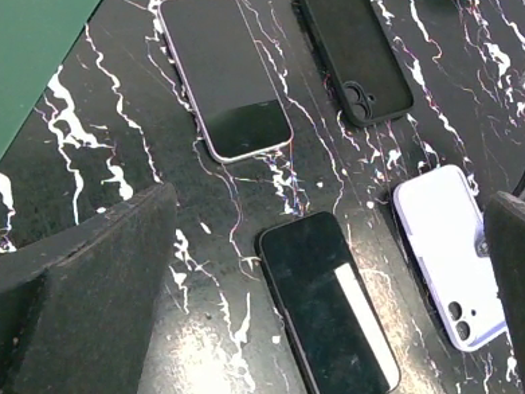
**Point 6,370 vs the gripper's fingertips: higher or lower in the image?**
lower

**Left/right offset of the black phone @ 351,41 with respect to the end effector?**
right by 1.2 centimetres

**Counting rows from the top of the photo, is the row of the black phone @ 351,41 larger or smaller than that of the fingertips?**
smaller

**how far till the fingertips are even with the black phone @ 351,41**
31.2 centimetres

